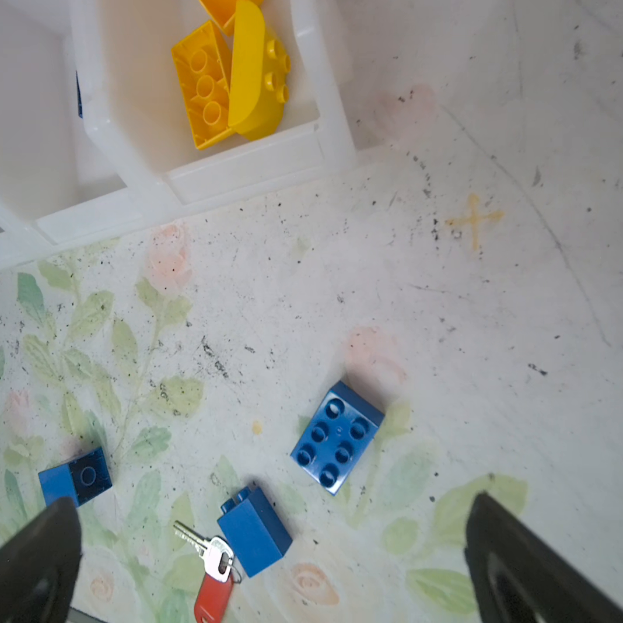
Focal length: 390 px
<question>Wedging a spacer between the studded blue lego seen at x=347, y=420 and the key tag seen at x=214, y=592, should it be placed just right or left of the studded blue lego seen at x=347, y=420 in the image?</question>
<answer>Left.</answer>
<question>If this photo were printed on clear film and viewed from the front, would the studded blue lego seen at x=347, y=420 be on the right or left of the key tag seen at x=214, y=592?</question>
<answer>Right.</answer>
